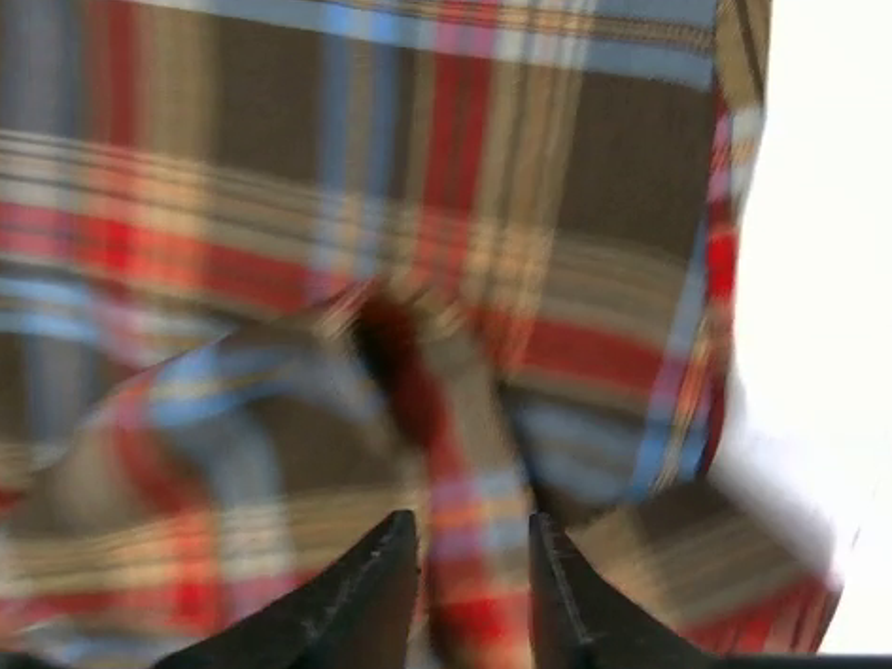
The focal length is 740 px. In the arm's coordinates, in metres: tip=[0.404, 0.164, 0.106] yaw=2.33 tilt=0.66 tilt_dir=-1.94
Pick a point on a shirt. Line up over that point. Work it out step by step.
Shirt: pixel (257, 214)
Going straight down, the gripper lands at: (561, 431)
Offset right in the picture ≈ -0.097 m
Offset up in the picture ≈ 0.062 m
Picture right, in the arm's axes = (cos(yaw), sin(yaw)) = (cos(2.33), sin(2.33)) = (-0.688, 0.725)
Picture up, in the arm's axes = (-sin(yaw), cos(yaw)) = (-0.725, -0.688)
Move = offset right · picture right + offset up · picture up = -0.097 · (-0.688, 0.725) + 0.062 · (-0.725, -0.688) = (0.022, -0.113) m
Target = tip + move = (0.404, 0.164) + (0.022, -0.113) = (0.426, 0.051) m
Distance to move = √(0.022² + (-0.113)²) = 0.115 m
Lined up before moving (within 0.02 m)? 0.115 ≥ 0.02, so no
